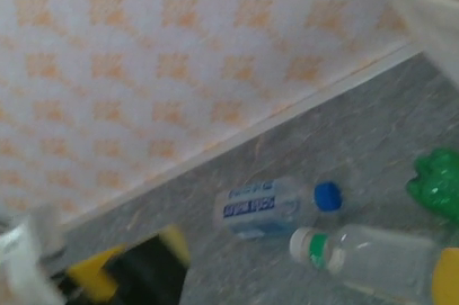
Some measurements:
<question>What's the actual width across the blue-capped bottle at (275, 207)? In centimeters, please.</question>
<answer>It measures about 7.0 centimeters.</answer>
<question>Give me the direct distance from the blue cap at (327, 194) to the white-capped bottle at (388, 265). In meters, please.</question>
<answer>That's roughly 0.111 meters.</answer>
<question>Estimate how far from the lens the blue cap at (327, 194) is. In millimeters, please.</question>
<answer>Approximately 494 millimeters.</answer>
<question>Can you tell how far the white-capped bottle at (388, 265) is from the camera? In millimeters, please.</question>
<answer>Approximately 396 millimeters.</answer>
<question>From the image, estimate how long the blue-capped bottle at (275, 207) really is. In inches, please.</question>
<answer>close to 6.3 inches</answer>
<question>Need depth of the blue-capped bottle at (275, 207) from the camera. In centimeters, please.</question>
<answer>Its depth is about 51.2 centimeters.</answer>
